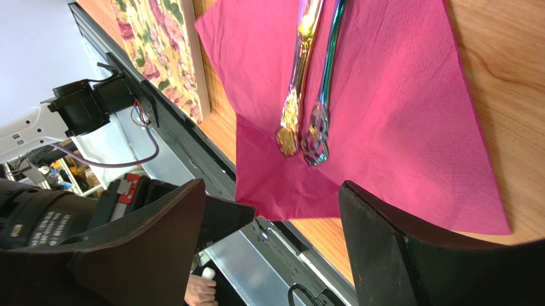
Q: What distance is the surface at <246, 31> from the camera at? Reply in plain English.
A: Roughly 22.1 centimetres from the viewpoint.
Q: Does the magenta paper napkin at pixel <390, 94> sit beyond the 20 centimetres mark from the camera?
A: No
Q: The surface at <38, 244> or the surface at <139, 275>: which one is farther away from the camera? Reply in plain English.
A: the surface at <38, 244>
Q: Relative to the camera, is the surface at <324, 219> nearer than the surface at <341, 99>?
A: No
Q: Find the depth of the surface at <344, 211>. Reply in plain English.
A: Estimated at 13.6 centimetres.
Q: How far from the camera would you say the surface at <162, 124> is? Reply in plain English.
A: About 54.2 centimetres from the camera.
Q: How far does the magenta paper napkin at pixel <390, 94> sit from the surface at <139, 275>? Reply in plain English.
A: It comes to 14.4 centimetres.
